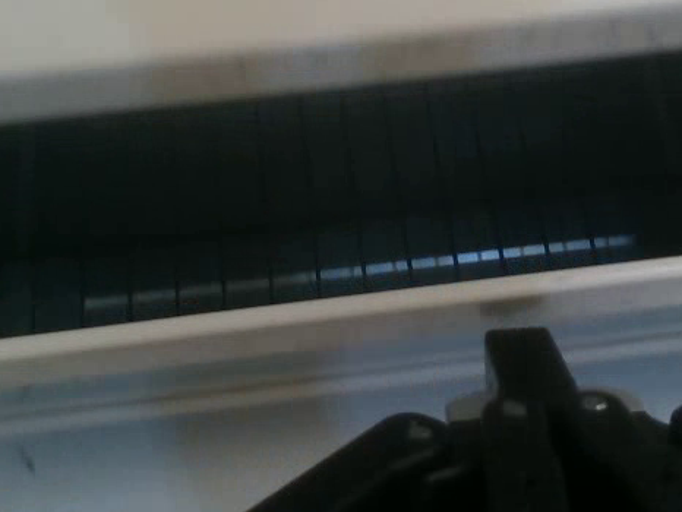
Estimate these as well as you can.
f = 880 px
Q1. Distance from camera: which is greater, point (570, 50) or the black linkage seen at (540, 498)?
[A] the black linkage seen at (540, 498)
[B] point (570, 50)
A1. B

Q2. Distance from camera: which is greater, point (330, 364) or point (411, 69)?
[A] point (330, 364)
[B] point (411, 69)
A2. A

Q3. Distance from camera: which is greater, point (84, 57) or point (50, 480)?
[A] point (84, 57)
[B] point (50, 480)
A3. B

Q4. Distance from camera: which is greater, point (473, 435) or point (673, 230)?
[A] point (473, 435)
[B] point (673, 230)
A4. B

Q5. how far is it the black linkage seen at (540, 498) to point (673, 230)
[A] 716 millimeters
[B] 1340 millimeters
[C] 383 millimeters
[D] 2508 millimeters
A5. C

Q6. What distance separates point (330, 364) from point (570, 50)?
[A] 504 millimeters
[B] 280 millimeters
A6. B

